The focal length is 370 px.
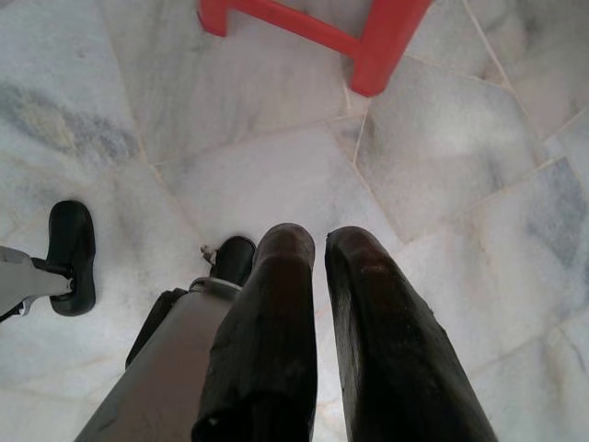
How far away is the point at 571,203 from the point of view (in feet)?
2.237

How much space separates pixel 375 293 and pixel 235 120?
603mm

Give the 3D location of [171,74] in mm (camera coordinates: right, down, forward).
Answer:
(-197, -239, 624)

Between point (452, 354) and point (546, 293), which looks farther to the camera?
point (546, 293)

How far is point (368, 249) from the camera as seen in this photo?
0.079 metres

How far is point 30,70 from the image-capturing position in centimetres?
61.5

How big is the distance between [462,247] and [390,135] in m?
0.239

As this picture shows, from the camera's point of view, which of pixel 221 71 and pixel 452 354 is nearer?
pixel 452 354

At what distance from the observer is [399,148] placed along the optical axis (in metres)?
0.655

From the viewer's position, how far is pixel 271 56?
0.628 m

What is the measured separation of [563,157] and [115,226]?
804 mm

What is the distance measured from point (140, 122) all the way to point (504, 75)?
636mm

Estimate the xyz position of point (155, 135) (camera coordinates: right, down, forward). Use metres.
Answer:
(-0.224, -0.137, 0.628)

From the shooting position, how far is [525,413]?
27.34 inches

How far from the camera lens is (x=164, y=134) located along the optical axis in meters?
0.628

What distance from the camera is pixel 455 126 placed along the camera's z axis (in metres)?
0.658

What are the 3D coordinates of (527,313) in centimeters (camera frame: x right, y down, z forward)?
(44.0, 17.6, 68.8)

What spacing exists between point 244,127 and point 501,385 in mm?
660

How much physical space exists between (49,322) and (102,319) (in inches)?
3.50

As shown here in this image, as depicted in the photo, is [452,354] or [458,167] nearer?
[452,354]

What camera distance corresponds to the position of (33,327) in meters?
0.639
